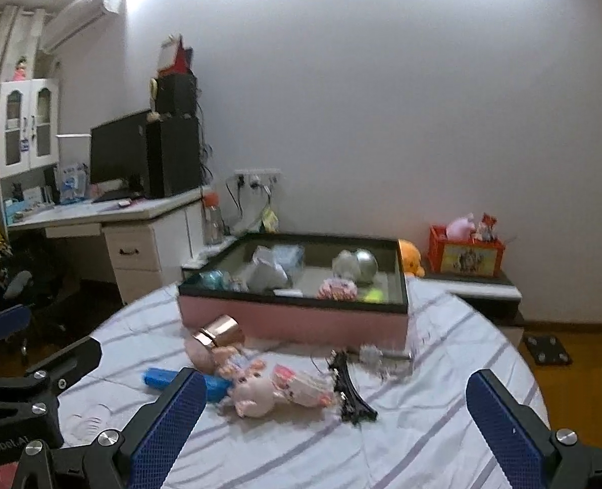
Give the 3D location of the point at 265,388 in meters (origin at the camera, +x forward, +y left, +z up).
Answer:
(0.236, 0.031, -0.117)

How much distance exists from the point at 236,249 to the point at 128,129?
1.363 meters

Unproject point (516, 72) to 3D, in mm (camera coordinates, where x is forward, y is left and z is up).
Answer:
(1055, -977, 872)

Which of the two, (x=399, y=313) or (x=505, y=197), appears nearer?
(x=399, y=313)

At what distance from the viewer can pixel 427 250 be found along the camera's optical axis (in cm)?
142.5

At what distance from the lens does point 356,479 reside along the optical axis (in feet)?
0.559

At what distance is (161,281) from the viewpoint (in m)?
1.174

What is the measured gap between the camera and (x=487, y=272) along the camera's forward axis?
3.854 feet

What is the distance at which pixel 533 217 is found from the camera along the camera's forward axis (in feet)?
4.066

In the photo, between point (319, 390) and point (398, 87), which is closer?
point (319, 390)

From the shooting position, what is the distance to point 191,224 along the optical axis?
1.380 metres

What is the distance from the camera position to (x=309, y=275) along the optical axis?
1.665ft

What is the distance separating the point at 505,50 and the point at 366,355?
157.0 centimetres

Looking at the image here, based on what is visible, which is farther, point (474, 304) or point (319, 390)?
point (474, 304)

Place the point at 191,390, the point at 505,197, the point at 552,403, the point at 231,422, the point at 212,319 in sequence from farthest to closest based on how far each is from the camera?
the point at 505,197, the point at 552,403, the point at 212,319, the point at 231,422, the point at 191,390

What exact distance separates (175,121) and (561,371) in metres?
2.177

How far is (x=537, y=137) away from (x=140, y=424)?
1.681 metres

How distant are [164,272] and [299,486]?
3.849ft

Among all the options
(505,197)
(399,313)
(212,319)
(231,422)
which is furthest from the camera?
(505,197)

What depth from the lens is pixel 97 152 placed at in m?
1.492

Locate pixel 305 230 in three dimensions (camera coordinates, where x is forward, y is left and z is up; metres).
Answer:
(1.536, -0.020, 0.068)

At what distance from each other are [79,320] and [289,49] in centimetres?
200.6

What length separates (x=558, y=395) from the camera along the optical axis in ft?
2.953
